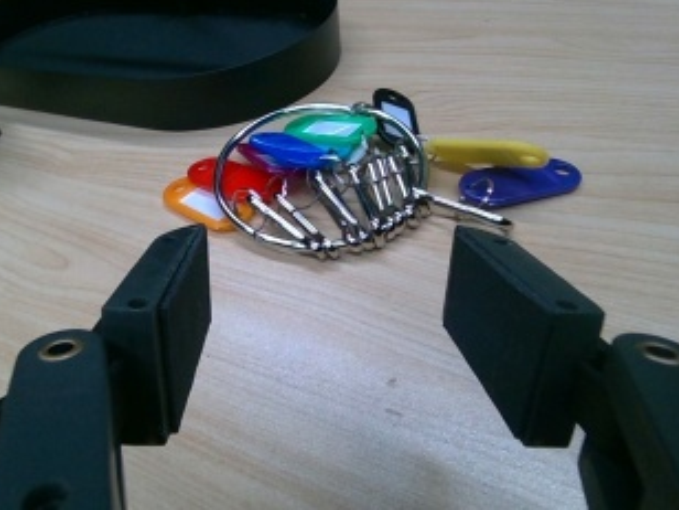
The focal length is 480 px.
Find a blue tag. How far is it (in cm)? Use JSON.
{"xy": [494, 186], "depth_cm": 18.1}
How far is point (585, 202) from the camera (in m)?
0.18
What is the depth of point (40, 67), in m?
0.34
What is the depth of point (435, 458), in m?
0.12
